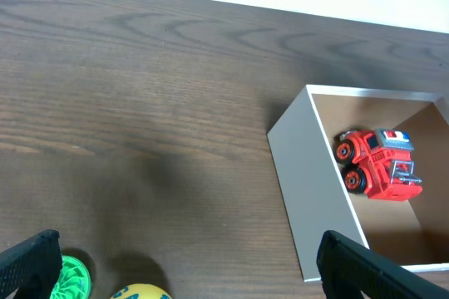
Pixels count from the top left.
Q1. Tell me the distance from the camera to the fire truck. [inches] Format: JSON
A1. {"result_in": 12.7}

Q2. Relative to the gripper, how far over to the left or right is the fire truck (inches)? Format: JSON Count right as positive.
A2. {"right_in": 8.8}

